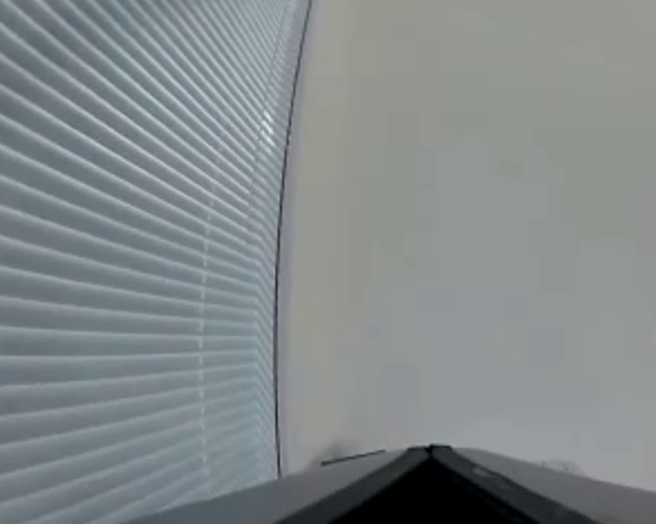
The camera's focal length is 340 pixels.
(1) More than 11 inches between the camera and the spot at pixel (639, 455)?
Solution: Yep.
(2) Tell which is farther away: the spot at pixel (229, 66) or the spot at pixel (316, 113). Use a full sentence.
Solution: Of the spot at pixel (229, 66) and the spot at pixel (316, 113), the one farther from the camera is the spot at pixel (316, 113).
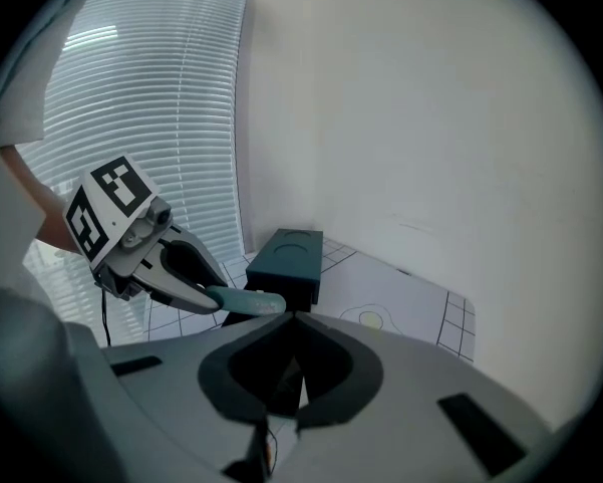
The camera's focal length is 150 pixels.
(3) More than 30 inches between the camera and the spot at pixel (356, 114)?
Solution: Nope.
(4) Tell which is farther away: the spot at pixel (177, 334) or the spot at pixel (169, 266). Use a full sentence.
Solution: Of the spot at pixel (177, 334) and the spot at pixel (169, 266), the one farther from the camera is the spot at pixel (177, 334).
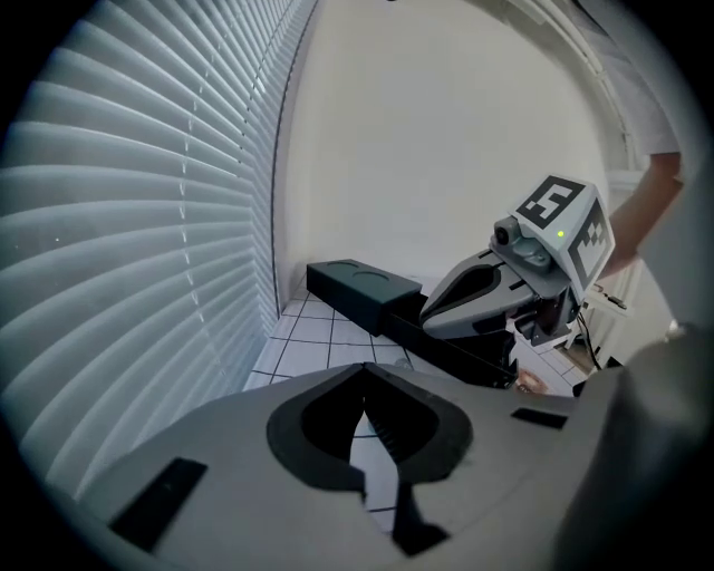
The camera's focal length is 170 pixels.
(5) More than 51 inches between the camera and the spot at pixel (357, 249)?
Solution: Nope.
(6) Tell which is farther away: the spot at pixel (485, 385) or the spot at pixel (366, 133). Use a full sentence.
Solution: Of the spot at pixel (485, 385) and the spot at pixel (366, 133), the one farther from the camera is the spot at pixel (366, 133).
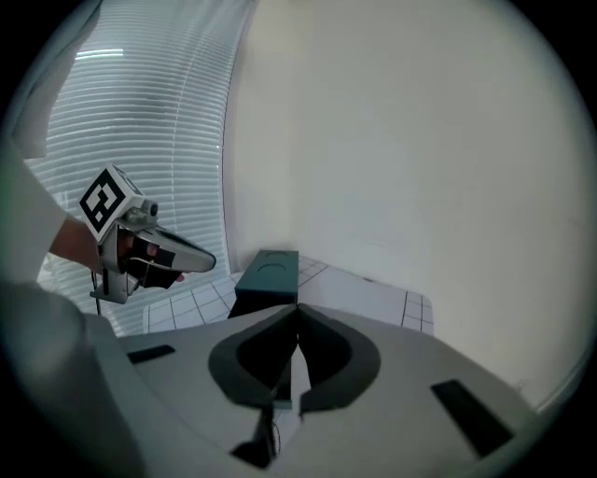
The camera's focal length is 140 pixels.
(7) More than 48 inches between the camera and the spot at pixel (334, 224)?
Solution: Nope.
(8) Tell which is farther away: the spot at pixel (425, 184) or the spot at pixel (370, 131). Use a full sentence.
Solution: Of the spot at pixel (425, 184) and the spot at pixel (370, 131), the one farther from the camera is the spot at pixel (370, 131).
